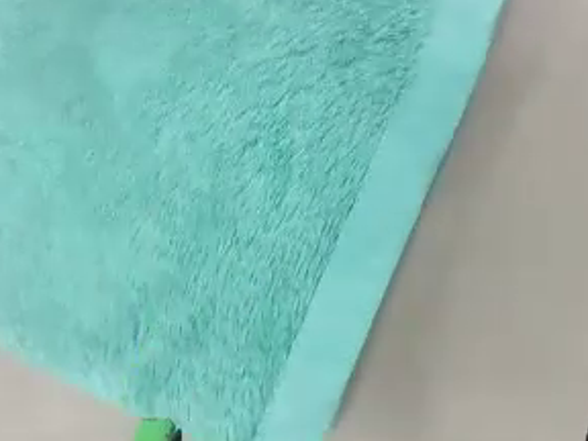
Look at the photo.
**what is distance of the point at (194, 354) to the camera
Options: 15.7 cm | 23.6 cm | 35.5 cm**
23.6 cm

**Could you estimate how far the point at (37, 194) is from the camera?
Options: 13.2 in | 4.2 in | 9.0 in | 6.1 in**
9.0 in

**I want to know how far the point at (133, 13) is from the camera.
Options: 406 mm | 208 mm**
208 mm

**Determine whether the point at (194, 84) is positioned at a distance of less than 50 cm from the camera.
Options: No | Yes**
Yes

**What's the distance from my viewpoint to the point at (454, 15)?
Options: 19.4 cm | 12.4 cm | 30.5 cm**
19.4 cm

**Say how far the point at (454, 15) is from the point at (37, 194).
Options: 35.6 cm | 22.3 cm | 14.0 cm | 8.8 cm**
14.0 cm

